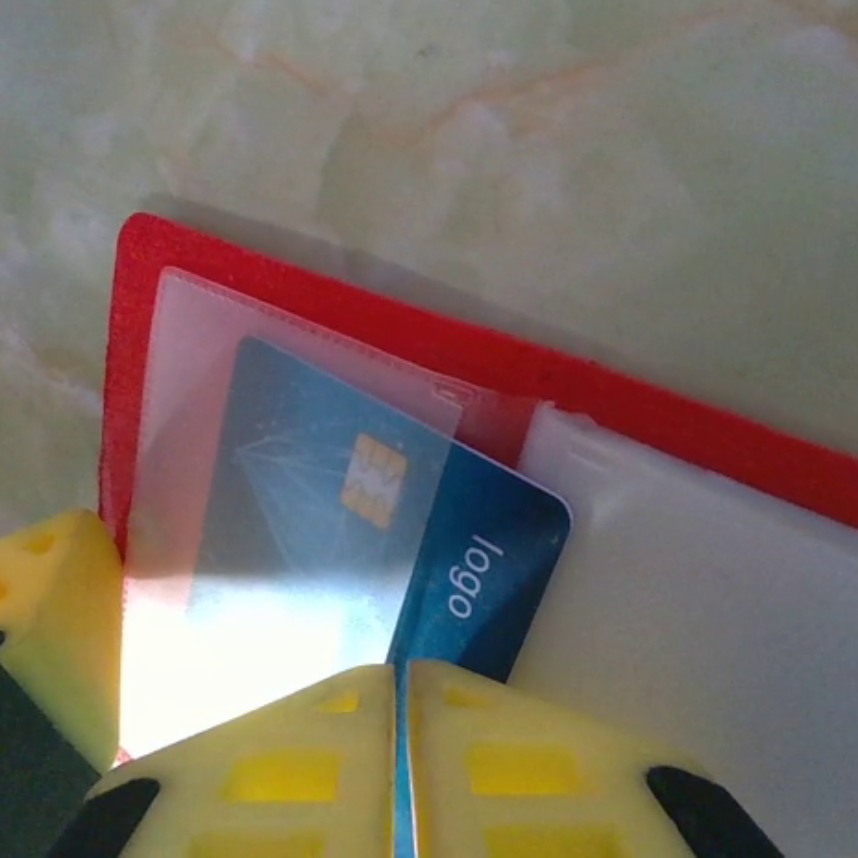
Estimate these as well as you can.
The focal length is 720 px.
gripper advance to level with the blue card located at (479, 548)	0.3 in
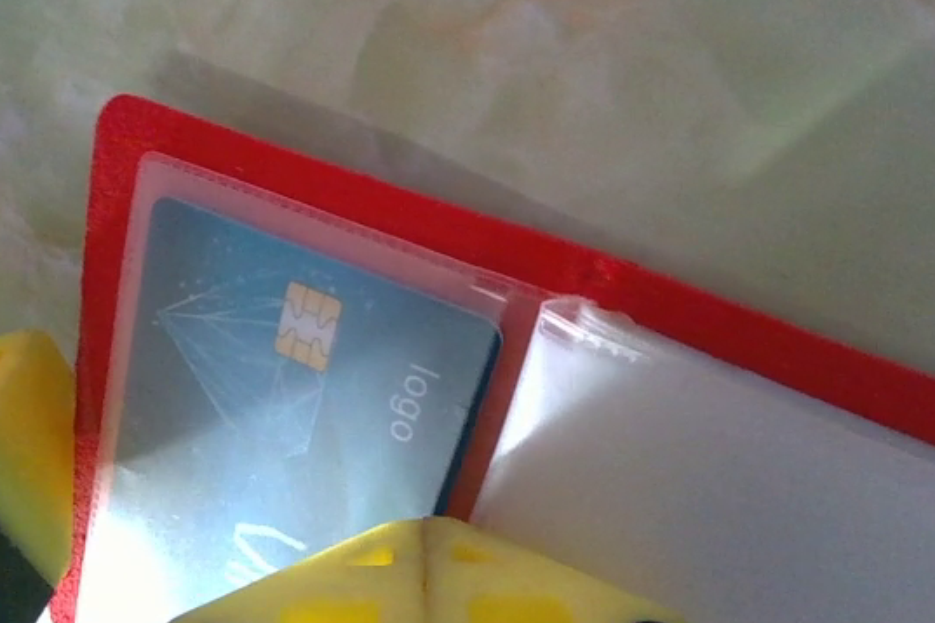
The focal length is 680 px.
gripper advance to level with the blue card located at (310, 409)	0.4 in
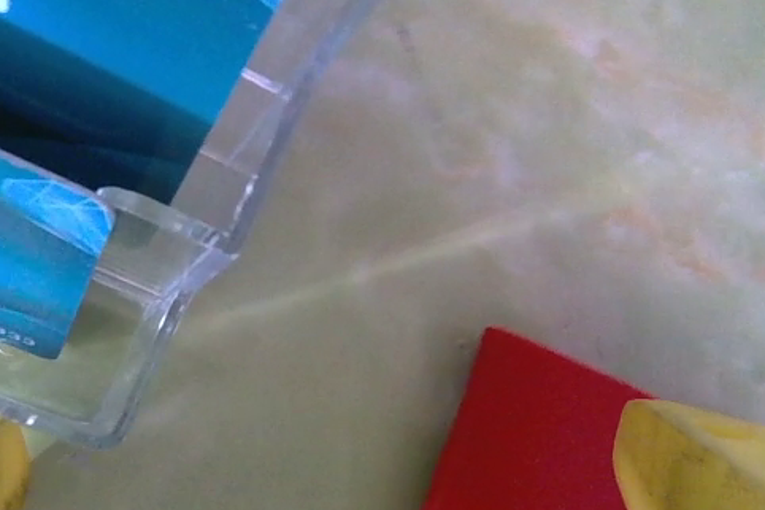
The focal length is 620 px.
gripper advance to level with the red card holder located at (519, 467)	0.6 in
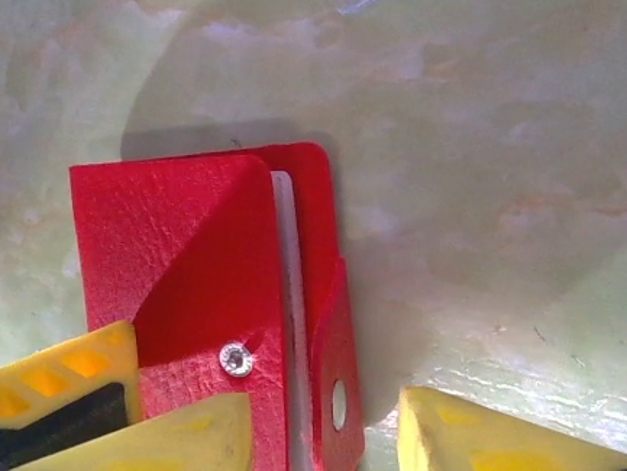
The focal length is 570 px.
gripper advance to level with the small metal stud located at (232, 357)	1.8 in
